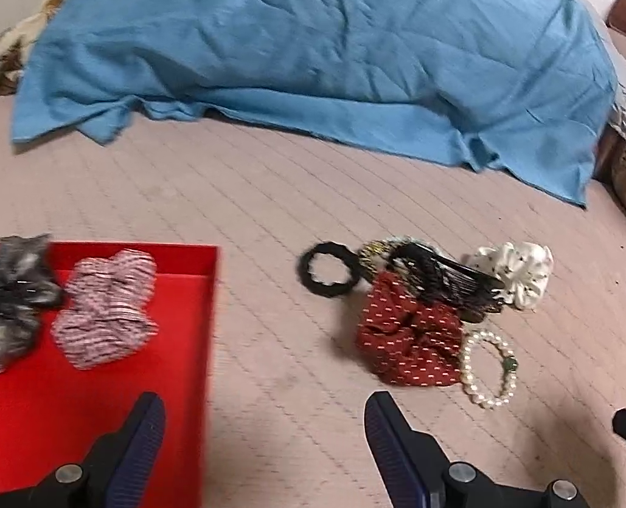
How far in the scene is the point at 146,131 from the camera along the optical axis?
0.450 metres

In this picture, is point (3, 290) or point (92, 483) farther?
point (3, 290)

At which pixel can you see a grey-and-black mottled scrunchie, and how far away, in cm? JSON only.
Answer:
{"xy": [3, 301], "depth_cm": 19.7}

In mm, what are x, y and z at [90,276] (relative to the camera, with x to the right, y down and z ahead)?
(-160, 13, 237)

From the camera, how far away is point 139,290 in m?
0.240

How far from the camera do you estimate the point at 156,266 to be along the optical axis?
278mm

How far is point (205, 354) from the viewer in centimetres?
23.7

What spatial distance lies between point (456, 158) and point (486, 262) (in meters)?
0.243

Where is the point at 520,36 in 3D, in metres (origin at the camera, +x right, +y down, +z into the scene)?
(0.318, -0.333, 0.428)

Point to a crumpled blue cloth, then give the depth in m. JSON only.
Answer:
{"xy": [319, 34], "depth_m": 0.439}

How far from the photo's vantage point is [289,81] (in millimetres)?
481

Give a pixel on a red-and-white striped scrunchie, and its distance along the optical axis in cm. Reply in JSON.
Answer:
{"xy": [108, 307], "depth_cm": 22.2}

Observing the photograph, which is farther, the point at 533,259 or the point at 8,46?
the point at 8,46

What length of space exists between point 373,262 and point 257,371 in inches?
5.69

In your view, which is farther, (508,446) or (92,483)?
(508,446)

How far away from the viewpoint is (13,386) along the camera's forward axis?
0.188 metres

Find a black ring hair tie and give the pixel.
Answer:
[324,271]

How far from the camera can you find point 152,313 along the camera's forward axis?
0.257 m

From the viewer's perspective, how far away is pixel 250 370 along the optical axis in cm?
24.6

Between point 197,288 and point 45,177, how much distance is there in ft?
0.886

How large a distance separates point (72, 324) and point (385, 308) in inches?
8.42
